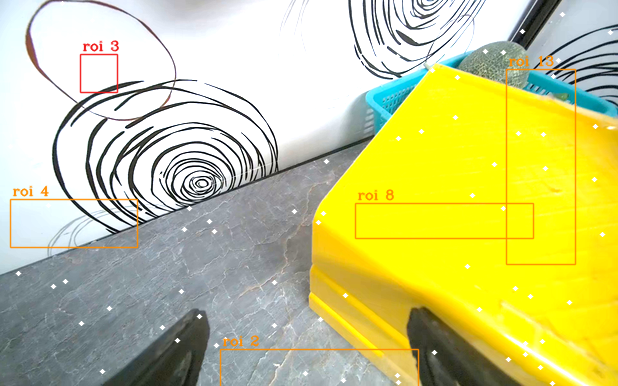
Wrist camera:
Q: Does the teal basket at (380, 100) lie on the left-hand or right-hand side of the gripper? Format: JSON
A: {"estimate": "right"}
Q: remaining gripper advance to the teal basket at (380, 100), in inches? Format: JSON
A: {"estimate_in": 15}
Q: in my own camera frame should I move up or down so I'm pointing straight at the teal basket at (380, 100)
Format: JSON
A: {"estimate": "up"}
